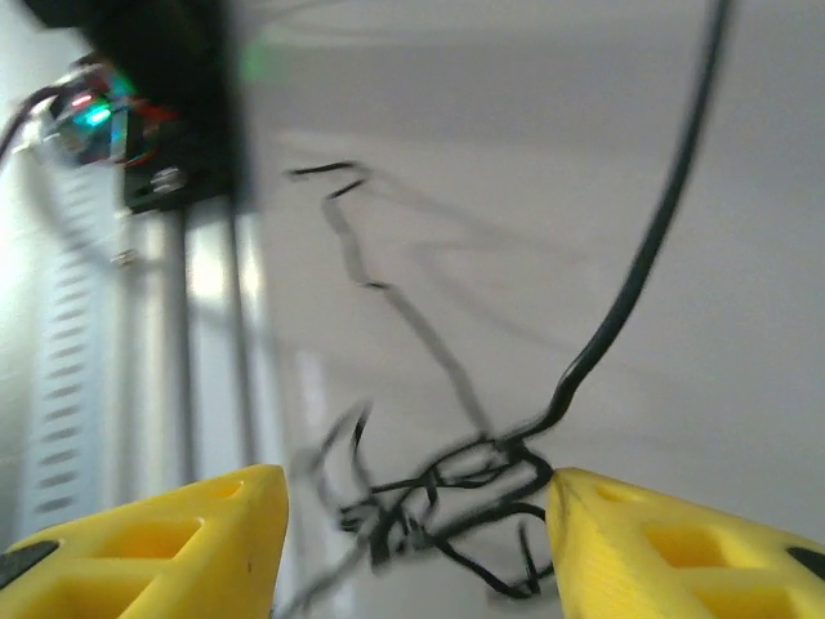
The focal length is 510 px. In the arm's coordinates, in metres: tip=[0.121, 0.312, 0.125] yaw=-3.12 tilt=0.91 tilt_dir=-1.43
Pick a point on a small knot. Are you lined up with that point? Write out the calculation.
Small knot: at (435, 489)
Where the gripper would land if it went straight down: (461, 517)
Offset right in the picture ≈ -0.010 m
Offset up in the picture ≈ 0.010 m
Picture right, in the arm's axes = (cos(yaw), sin(yaw)) = (cos(-3.12), sin(-3.12)) = (-1.000, -0.022)
Picture up, in the arm's axes = (-sin(yaw), cos(yaw)) = (0.022, -1.000)
Move = offset right × picture right + offset up × picture up = -0.010 × (-1.000, -0.022) + 0.010 × (0.022, -1.000) = (0.010, -0.010) m
New position = tip + move = (0.121, 0.312) + (0.010, -0.010) = (0.131, 0.302) m
Distance to move = √(0.010² + (-0.010)²) = 0.014 m
Lined up (within 0.02 m)? 0.014 < 0.02, so yes
